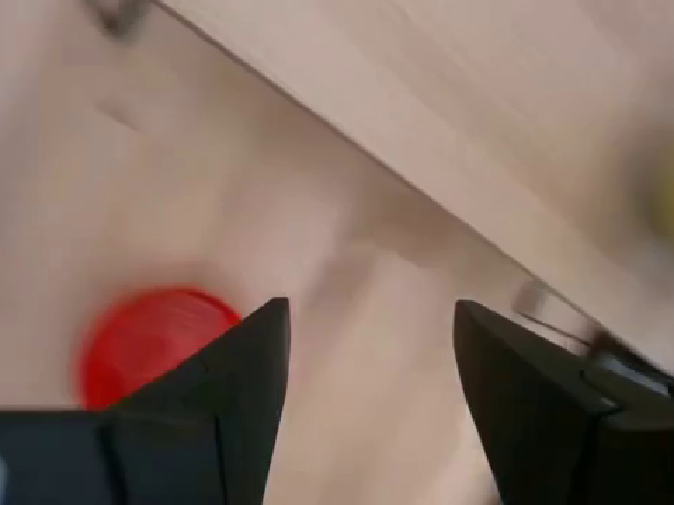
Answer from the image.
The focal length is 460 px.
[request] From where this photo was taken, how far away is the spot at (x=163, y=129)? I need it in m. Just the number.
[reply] 0.312
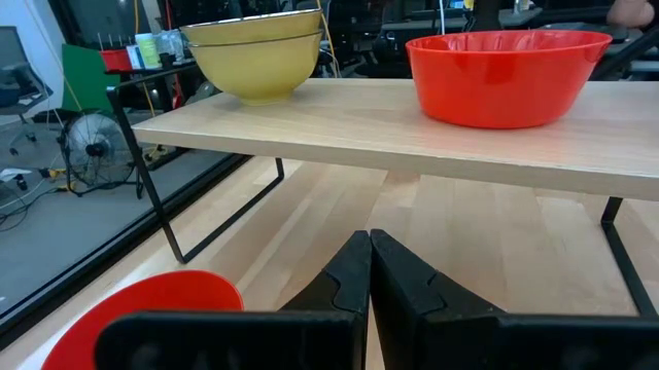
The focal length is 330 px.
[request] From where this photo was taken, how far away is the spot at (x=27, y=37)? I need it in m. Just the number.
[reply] 3.815
